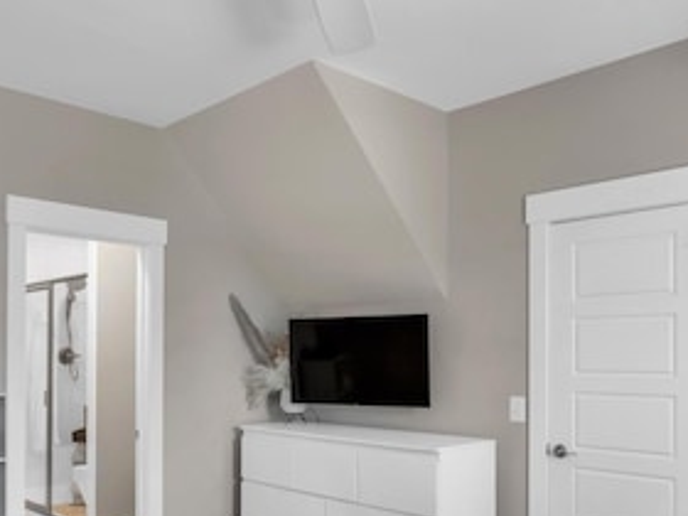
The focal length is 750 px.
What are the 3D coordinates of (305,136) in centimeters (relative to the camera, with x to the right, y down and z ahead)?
(-19, -58, 376)

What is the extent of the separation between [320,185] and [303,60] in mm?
730

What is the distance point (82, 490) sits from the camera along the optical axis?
5315 mm

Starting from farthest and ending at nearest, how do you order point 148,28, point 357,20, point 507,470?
point 507,470, point 148,28, point 357,20

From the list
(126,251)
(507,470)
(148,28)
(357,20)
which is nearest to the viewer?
(357,20)

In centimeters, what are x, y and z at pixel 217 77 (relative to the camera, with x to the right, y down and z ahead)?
(-60, -83, 356)

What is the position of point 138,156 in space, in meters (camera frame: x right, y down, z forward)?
(-1.14, -0.55, 4.16)

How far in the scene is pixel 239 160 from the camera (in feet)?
13.5

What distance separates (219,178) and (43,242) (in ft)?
7.84

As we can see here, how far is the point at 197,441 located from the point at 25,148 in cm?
183

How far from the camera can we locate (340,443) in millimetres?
3778

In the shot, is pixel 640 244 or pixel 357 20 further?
pixel 640 244

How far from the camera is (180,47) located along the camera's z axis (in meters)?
3.22

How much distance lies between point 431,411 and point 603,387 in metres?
0.98

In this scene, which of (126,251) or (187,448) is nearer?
(187,448)

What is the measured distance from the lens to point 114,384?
5.08m

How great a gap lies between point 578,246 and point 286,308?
194 centimetres

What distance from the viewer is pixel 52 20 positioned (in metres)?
2.96

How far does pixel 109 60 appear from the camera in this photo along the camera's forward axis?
3.34 metres

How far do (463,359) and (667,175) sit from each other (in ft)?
4.27

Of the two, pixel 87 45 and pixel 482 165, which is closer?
pixel 87 45

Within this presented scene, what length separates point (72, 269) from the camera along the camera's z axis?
5624 mm

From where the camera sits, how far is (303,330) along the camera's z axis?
444 centimetres
